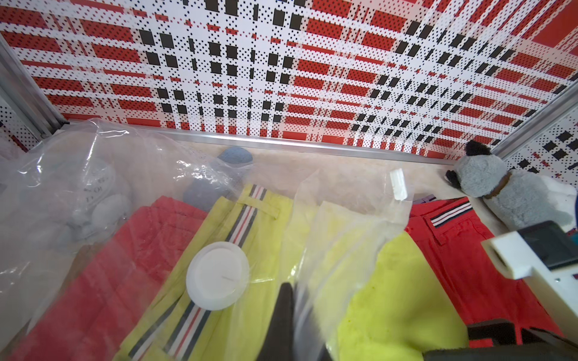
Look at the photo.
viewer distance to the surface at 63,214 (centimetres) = 26.8
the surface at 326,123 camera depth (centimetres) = 54.5
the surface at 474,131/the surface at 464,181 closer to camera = surface at 464,181
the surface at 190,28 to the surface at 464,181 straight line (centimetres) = 70.5
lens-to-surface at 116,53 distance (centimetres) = 35.9
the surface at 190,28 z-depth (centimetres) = 34.6
